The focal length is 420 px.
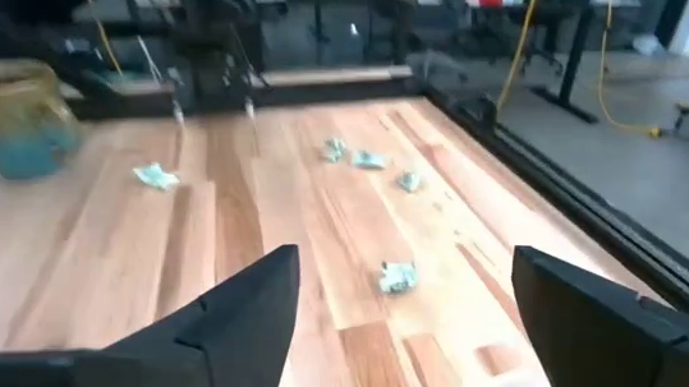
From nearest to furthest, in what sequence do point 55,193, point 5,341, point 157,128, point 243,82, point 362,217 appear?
point 5,341 < point 362,217 < point 55,193 < point 157,128 < point 243,82

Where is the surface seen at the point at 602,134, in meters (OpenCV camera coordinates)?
(1.769, -0.403, 2.707)

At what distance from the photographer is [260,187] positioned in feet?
1.593

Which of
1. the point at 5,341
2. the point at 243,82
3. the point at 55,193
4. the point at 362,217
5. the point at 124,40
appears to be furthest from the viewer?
the point at 124,40

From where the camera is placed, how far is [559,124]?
2831mm

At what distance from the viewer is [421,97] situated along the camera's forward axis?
0.747 m

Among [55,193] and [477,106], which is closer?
[55,193]

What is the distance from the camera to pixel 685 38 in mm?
4036

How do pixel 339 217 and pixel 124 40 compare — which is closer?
pixel 339 217

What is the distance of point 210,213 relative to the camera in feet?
1.446

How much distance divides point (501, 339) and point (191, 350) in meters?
0.292

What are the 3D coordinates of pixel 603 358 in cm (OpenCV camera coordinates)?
(4.5, 2.8, 6.8)

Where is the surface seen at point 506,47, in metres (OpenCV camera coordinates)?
(1.426, -1.278, 3.525)

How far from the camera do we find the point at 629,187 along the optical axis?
212.4cm

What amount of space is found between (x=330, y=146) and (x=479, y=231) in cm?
24.8

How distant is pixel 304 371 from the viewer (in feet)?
0.929

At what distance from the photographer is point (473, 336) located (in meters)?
0.304

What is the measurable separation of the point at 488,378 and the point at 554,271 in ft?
0.739

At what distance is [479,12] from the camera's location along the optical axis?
2.359 metres

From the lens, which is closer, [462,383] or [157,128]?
[462,383]

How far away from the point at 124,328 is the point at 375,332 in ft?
0.605

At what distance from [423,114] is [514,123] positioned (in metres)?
2.447

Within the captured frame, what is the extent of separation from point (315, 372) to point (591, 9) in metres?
3.145
